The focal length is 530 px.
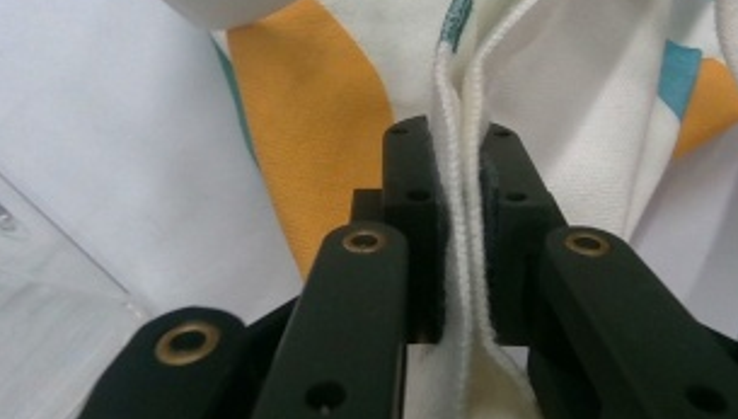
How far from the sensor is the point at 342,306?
66 millimetres

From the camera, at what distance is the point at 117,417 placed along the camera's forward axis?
0.179 feet

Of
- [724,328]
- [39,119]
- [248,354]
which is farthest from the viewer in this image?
[39,119]

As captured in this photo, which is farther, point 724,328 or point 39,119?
point 39,119

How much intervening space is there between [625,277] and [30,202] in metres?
0.209

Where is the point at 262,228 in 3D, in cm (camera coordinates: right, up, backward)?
(-3.8, -0.7, -19.4)

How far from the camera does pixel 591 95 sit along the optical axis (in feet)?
0.495

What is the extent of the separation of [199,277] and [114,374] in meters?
0.134

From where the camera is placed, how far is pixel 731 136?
7.55 inches

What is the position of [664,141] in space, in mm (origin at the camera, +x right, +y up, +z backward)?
(98, 22, -165)

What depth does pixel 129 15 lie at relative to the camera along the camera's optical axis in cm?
22.9

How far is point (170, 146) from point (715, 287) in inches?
8.09

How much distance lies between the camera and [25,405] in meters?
0.179

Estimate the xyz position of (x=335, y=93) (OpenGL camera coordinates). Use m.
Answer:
(-0.012, 0.041, -0.185)

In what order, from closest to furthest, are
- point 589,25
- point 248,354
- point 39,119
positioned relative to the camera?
point 248,354 → point 589,25 → point 39,119

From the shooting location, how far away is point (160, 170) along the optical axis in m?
0.204

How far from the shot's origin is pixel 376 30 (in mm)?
194

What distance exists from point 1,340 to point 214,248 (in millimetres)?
73

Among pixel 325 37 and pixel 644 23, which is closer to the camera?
pixel 644 23

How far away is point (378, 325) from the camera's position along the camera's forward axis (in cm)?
6.3

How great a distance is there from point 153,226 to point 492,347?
151 mm

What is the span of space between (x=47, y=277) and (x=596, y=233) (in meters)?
0.187

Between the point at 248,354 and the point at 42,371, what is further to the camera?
the point at 42,371
